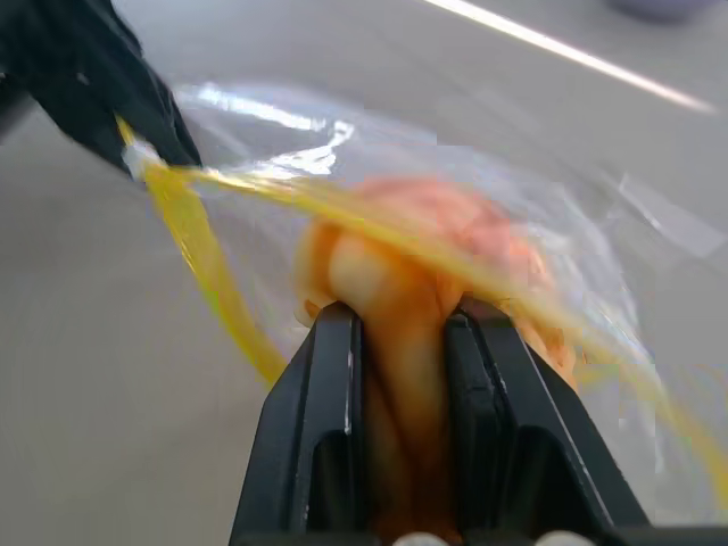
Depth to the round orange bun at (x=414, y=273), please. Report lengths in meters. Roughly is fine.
0.08 m

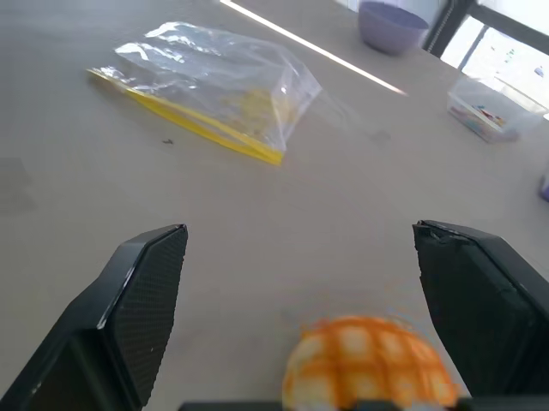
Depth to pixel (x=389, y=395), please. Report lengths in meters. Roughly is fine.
0.15 m

